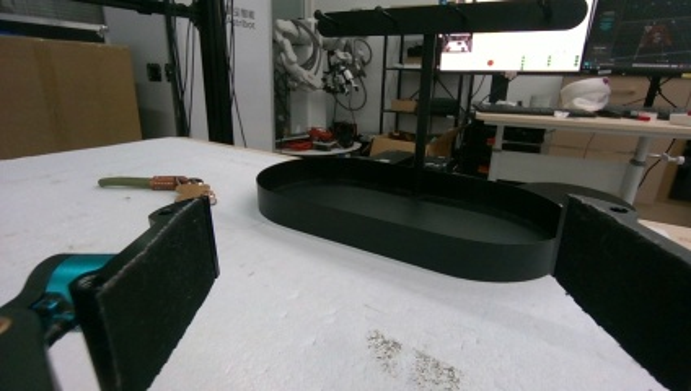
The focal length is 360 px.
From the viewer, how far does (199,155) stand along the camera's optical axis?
57.6 cm

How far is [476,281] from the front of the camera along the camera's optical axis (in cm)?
24.5

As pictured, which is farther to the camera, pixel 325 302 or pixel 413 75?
pixel 413 75

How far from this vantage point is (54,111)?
5.167ft

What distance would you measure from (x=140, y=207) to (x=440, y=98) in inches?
119.74

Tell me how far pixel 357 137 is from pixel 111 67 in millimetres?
2134

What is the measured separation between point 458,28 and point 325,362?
11.44 inches

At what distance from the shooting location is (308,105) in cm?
309.9

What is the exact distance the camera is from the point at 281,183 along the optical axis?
0.42m

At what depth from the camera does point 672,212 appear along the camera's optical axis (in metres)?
1.97

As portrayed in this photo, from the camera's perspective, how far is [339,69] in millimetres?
3023

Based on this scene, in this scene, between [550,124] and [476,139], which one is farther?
[476,139]

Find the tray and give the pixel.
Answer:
(408,217)

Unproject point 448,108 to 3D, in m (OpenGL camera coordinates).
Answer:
(0.855, 0.714, -2.915)

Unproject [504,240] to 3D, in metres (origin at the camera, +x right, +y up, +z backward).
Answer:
(0.139, -0.040, -0.308)

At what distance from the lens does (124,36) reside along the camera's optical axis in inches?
82.14

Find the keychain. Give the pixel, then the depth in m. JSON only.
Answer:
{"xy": [157, 183], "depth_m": 0.402}

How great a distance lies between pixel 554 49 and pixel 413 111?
160.5cm
